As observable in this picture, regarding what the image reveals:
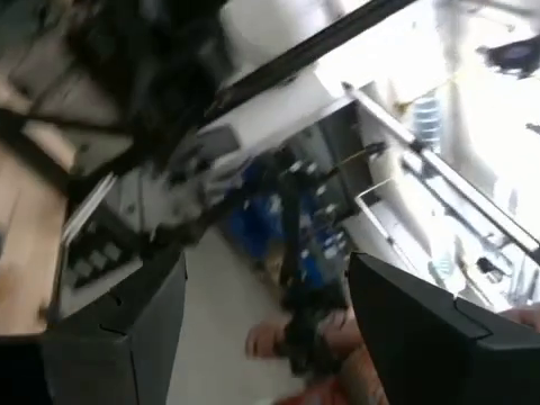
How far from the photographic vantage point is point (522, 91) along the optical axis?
8.509 ft

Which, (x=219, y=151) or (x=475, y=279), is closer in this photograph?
(x=219, y=151)

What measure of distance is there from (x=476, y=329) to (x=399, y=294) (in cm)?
1.7

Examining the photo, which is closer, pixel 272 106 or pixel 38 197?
pixel 38 197

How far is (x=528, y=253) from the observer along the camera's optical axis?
2.233 m

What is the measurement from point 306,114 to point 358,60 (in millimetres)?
828

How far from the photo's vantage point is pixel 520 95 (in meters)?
2.637

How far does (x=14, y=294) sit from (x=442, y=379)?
0.582m

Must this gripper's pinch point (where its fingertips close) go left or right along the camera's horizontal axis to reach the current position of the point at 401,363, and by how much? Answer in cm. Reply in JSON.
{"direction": "right", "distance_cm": 2.6}

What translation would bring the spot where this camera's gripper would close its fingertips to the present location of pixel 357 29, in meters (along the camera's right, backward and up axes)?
(0.159, -0.583, 0.343)

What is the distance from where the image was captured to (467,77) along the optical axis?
3.175 metres

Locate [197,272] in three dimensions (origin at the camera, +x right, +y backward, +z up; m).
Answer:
(-0.748, -3.682, -0.720)

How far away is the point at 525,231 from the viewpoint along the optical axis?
226.9cm

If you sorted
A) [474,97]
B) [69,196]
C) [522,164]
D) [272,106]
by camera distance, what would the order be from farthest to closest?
[272,106] > [474,97] > [522,164] > [69,196]

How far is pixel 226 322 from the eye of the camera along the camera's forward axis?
3.635 metres

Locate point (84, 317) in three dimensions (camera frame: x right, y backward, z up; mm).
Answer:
(-33, -62, -21)

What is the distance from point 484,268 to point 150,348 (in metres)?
4.355

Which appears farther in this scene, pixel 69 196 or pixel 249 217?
pixel 249 217

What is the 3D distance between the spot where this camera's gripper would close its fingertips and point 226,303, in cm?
399.1

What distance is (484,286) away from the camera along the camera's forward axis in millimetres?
3762

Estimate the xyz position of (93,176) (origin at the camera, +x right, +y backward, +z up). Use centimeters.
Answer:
(-36.7, -73.2, 5.5)

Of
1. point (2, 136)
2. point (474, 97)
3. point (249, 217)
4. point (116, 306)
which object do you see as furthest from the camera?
point (249, 217)

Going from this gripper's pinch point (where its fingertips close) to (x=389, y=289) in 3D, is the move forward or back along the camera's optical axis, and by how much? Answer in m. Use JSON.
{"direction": "back", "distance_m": 0.026}

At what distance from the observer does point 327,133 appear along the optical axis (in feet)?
16.330

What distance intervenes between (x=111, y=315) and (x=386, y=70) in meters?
4.270

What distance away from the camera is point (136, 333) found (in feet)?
0.205

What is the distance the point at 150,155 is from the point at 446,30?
10.966 ft
